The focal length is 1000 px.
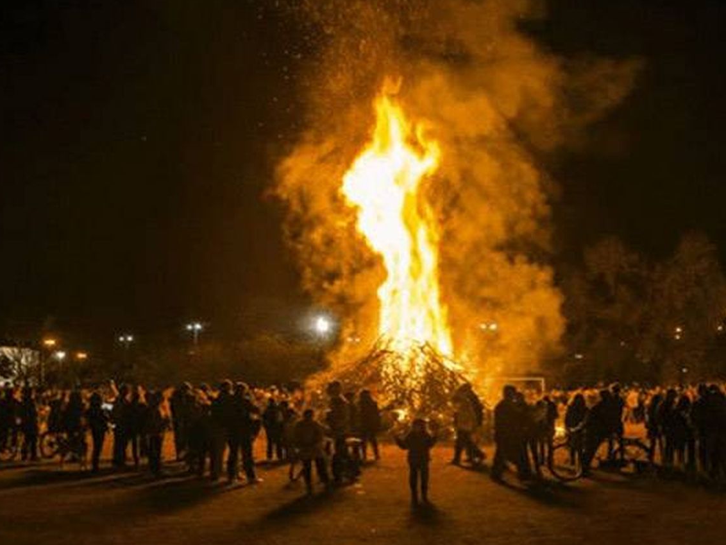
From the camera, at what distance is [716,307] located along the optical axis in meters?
49.4

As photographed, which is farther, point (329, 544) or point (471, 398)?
point (471, 398)

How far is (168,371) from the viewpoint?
5545cm

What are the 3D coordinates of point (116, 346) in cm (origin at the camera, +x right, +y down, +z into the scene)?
(-1961, 592, 8063)

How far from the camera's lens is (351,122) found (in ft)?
93.8

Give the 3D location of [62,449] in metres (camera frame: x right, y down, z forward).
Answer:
(-5.62, 3.31, 18.99)

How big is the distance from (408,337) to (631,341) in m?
28.3

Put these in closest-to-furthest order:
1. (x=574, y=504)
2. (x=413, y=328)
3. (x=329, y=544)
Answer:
(x=329, y=544), (x=574, y=504), (x=413, y=328)

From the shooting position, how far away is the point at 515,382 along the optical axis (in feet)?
95.1

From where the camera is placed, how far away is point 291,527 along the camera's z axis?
36.9 ft

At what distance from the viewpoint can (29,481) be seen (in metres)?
16.2

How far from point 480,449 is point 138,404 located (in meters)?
6.97

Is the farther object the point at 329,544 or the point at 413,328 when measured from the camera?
the point at 413,328

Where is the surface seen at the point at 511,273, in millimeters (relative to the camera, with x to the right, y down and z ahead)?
(5679, 48, 38238)

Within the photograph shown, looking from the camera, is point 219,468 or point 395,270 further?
point 395,270

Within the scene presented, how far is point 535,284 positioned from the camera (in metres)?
39.7

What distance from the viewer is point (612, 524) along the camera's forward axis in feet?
36.7

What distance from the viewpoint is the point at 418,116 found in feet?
92.8

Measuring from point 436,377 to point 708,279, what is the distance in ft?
96.3

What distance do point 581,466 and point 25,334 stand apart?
5590cm

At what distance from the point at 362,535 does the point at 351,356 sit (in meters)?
20.6

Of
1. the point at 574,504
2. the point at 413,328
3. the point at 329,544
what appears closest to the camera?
the point at 329,544

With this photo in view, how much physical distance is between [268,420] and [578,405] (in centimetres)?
598
